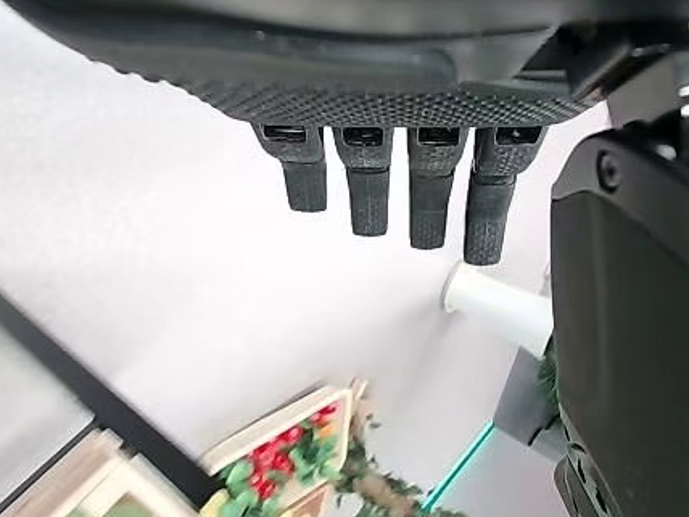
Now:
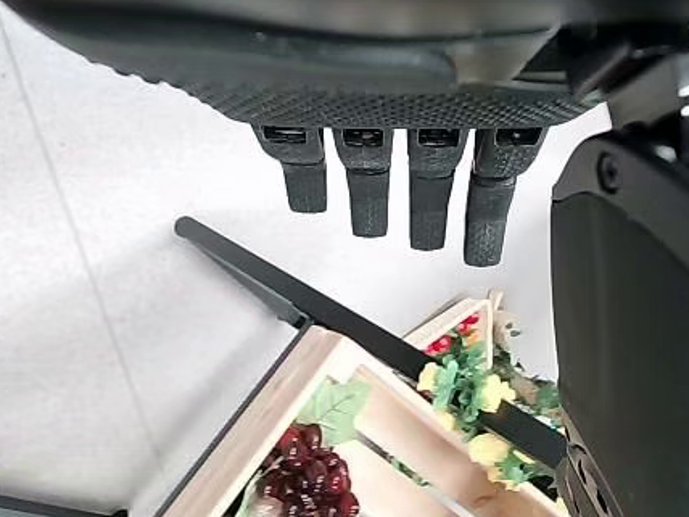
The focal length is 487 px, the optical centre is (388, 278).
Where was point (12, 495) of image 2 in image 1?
out of view
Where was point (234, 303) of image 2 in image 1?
[30, 378]
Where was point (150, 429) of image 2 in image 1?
out of view
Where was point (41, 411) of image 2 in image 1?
out of view
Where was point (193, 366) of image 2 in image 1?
out of view
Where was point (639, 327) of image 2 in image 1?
on the gripper
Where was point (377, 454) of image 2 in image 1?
out of view
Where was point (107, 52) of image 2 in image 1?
on the gripper
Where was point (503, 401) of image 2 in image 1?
out of view
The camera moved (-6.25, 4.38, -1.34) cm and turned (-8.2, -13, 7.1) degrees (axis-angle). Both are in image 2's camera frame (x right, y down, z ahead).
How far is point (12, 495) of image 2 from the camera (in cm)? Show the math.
Same point in image 1: out of view, so can't triangulate
Estimated depth ≈ 66.1 cm
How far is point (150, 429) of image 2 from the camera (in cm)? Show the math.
Same point in image 1: out of view, so can't triangulate
Estimated depth ≈ 78.9 cm
